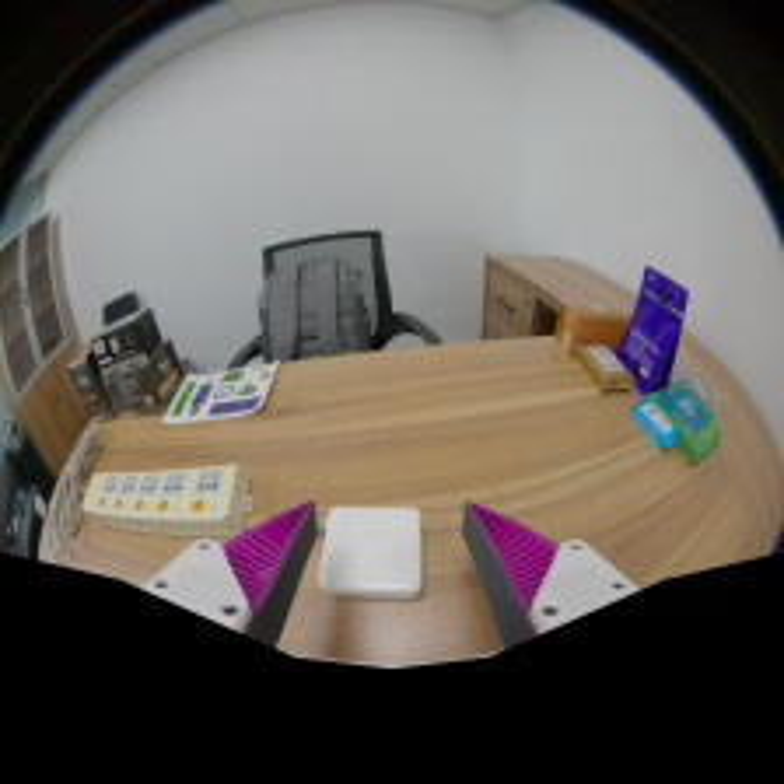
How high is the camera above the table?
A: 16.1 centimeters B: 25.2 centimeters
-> B
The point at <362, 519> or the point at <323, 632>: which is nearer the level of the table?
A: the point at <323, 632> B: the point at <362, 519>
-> A
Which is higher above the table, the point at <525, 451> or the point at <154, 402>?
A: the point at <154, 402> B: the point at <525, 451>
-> A
